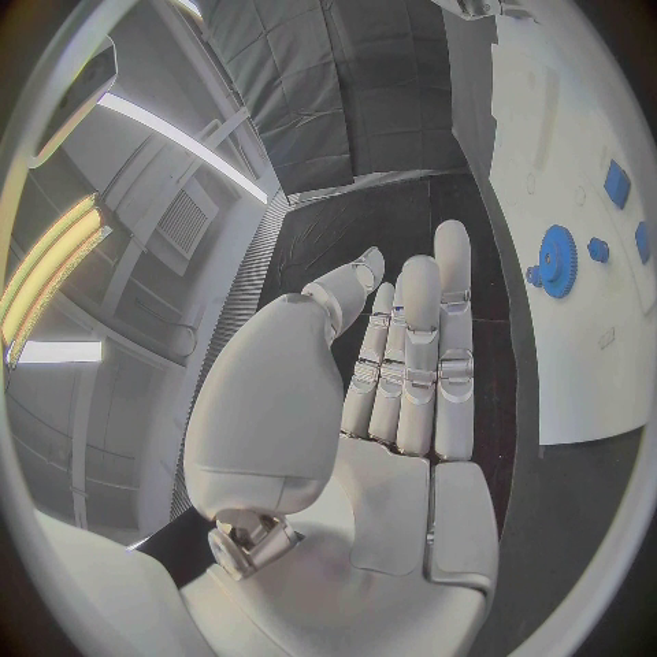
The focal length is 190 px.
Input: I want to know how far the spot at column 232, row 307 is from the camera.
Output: Around 126.3 cm
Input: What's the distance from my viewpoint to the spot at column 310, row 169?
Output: Around 115.6 cm
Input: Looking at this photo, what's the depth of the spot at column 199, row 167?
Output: Around 138.4 cm
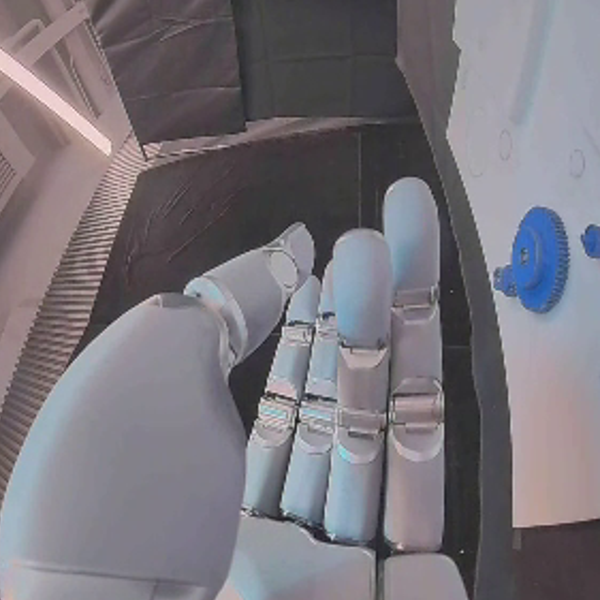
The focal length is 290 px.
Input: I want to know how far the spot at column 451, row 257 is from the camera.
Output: Around 96.6 cm
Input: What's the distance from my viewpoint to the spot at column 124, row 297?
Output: Around 97.5 cm
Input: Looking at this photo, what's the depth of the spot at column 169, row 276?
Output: Around 99.8 cm
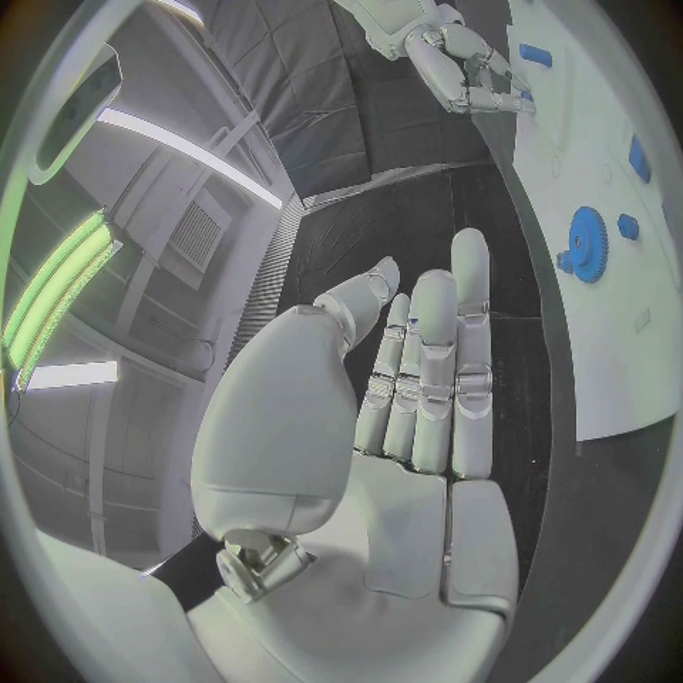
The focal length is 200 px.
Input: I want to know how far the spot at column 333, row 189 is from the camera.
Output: Around 125.3 cm
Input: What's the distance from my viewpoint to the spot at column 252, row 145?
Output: Around 212.1 cm
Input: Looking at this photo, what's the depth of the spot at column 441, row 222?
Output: Around 87.0 cm
